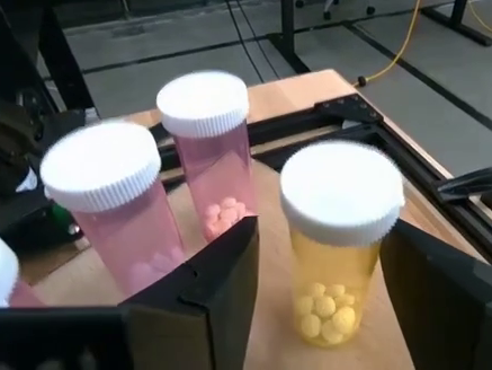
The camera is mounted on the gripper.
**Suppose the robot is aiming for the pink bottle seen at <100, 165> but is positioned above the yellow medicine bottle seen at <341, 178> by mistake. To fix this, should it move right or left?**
left

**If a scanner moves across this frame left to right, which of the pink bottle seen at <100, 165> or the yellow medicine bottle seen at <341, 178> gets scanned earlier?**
the pink bottle

